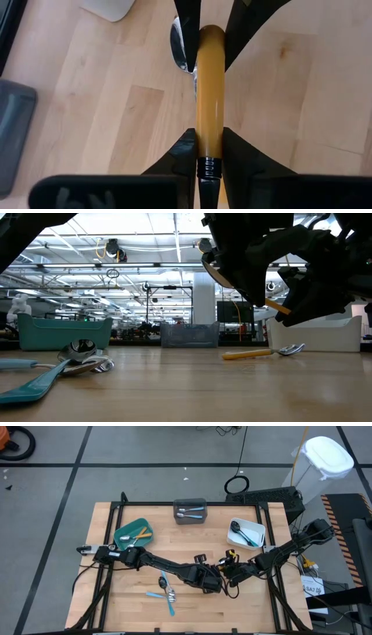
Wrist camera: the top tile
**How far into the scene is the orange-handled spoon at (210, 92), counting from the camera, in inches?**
3.9 inches from the camera.

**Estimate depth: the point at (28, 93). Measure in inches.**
11.4 inches or so.

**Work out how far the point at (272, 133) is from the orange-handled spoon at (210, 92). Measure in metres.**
Roughly 0.097 metres in a straight line.

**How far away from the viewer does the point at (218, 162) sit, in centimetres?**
About 8.8 centimetres.

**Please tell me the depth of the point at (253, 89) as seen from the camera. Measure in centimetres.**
Close to 17.9 centimetres.

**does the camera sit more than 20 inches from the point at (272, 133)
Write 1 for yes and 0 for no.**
0

